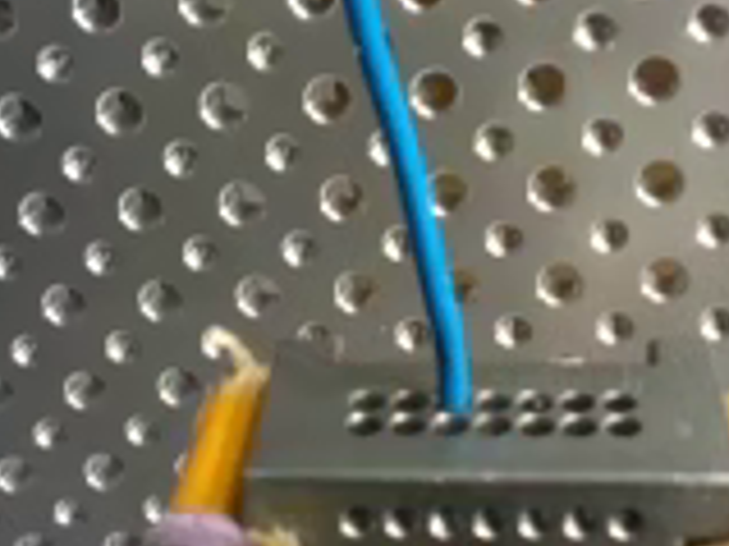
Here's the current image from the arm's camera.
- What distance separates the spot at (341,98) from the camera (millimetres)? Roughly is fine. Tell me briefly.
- Maybe 260 mm.
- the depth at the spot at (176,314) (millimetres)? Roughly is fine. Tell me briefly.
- I'd say 283 mm.
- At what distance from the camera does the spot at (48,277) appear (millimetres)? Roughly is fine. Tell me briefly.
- 283 mm.
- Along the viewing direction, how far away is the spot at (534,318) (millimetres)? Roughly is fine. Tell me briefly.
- The spot at (534,318) sits about 269 mm away.
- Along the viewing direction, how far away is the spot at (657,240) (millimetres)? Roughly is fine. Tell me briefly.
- The camera is 257 mm from the spot at (657,240).
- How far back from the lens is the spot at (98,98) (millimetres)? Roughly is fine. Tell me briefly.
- The spot at (98,98) sits about 263 mm away.
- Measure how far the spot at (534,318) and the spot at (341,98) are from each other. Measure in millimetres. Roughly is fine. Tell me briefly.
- Looks like 57 mm.
